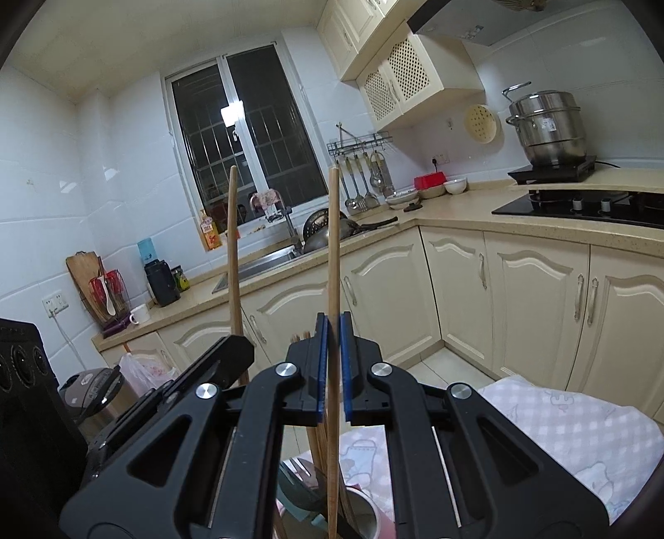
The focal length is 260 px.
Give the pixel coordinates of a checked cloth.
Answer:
(573, 419)

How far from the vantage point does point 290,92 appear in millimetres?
1517

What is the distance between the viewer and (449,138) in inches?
54.44

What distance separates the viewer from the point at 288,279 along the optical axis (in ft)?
3.38

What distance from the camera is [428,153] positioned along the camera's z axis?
1.64 m

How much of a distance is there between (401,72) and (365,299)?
119.1cm

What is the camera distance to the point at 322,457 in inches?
5.52

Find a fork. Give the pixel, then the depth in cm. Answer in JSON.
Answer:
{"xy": [295, 471], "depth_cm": 24.7}

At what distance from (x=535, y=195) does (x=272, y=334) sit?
3.883 feet

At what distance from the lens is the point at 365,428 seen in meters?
0.30

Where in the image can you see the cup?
[367,512]

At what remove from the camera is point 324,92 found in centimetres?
149.7

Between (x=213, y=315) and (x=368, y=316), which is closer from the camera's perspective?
(x=213, y=315)

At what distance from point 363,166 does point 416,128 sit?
20.42 inches

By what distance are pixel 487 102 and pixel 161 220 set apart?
78.19 inches

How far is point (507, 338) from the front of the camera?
78.3 centimetres

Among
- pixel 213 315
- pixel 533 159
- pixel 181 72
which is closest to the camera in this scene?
pixel 533 159

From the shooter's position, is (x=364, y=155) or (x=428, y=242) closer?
(x=428, y=242)

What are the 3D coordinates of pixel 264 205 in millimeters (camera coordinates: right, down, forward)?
(-367, -265, 1309)

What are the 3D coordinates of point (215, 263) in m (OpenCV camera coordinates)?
(-0.744, 0.051, 1.488)
